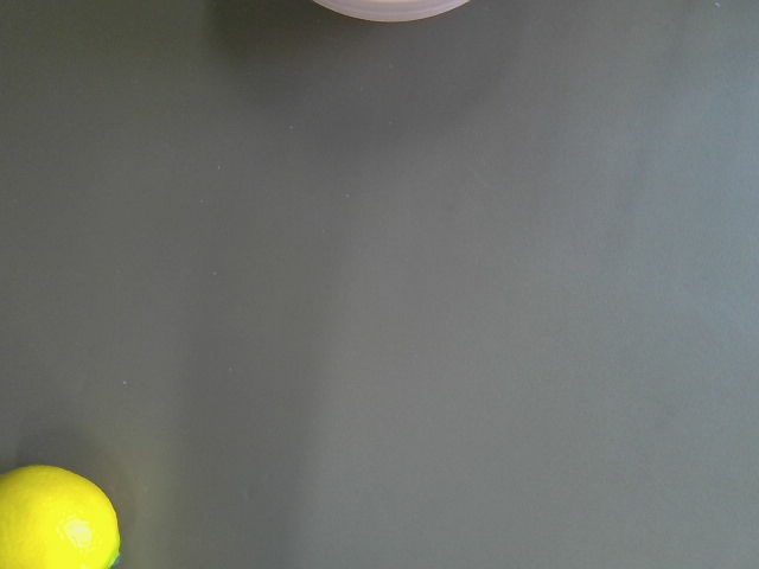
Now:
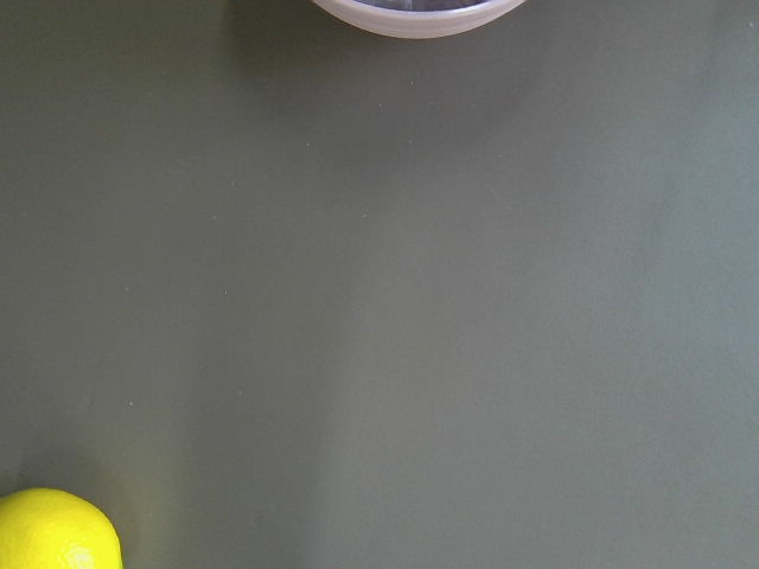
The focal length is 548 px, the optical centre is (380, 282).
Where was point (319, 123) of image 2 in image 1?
[302, 107]
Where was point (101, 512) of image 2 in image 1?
[98, 488]
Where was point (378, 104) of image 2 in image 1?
[359, 87]
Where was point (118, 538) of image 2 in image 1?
[115, 512]
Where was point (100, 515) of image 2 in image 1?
[97, 489]
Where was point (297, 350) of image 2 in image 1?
[284, 327]
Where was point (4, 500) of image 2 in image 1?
[3, 476]
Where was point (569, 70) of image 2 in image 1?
[543, 51]
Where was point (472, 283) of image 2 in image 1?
[453, 259]
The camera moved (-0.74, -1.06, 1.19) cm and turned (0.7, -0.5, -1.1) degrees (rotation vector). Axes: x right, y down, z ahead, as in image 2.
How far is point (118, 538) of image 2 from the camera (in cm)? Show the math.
In image 1: (115, 512)
Lens distortion: small
With the camera's turn undone = (115, 512) rotated by (-0.7, 0.5, 1.1) degrees = (115, 514)
Parallax in y = 514 - 538 = -24 px
Pixels from centre = 514 - 282 = 232 px
Depth = (focal length * move down - pixels from centre * move ahead) / parallax = (548 * (-1.06) - 232 * 1.19) / (-24) = (-580.88 - 276.08) / (-24) = -856.96 / (-24) = 35.7 cm
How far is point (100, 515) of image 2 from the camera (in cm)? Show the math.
In image 1: (97, 489)
Lens distortion: small
With the camera's turn undone = (97, 489) rotated by (-0.7, 0.5, 1.1) degrees = (98, 490)
Parallax in y = 490 - 515 = -25 px
Pixels from centre = 490 - 282 = 208 px
Depth = (focal length * move down - pixels from centre * move ahead) / parallax = (548 * (-1.06) - 208 * 1.19) / (-25) = (-580.88 - 247.52) / (-25) = -828.4 / (-25) = 33.1 cm
